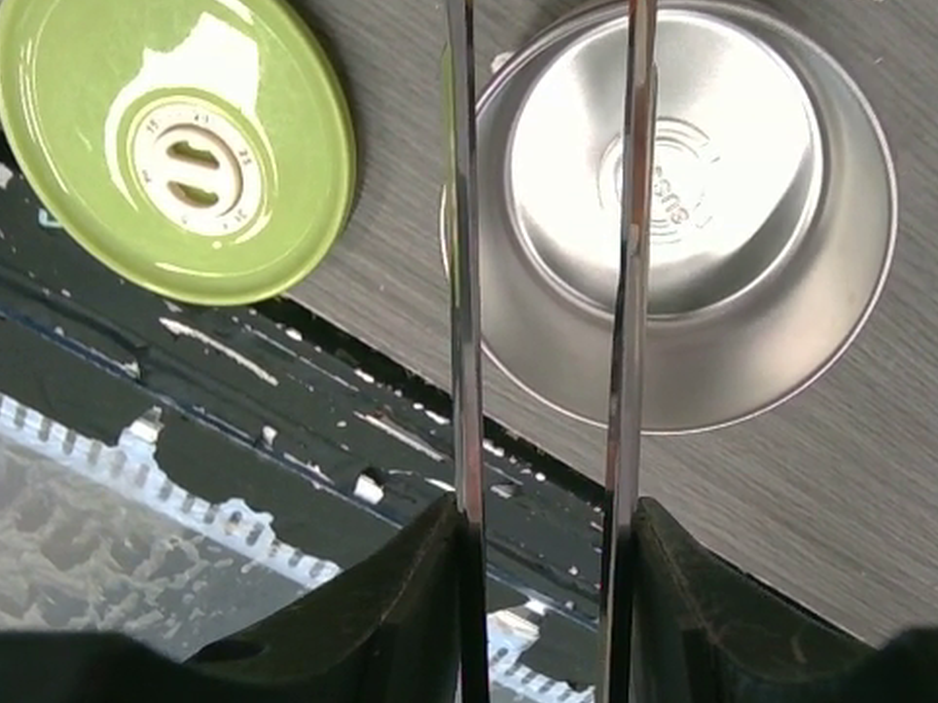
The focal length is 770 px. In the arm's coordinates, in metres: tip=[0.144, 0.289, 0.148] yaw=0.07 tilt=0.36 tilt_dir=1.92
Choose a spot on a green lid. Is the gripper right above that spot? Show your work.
Green lid: pixel (172, 108)
Going straight down, the gripper lands at: (590, 278)
Gap right in the picture ~ -0.134 m
Gap up in the picture ~ 0.054 m
Picture right, in the arm's axes = (cos(yaw), sin(yaw)) = (cos(0.07), sin(0.07)) = (0.998, 0.070)
Picture up, in the arm's axes = (-sin(yaw), cos(yaw)) = (-0.070, 0.998)
Move = gap right * picture right + gap up * picture up = -0.134 * (0.998, 0.070) + 0.054 * (-0.070, 0.998) = (-0.138, 0.045) m
Target = tip + move = (0.144, 0.289) + (-0.138, 0.045) = (0.006, 0.334) m
Distance to move = sqrt((-0.138)**2 + 0.045**2) = 0.145 m
Lined up (within 0.02 m)? 0.145 >= 0.02, so no
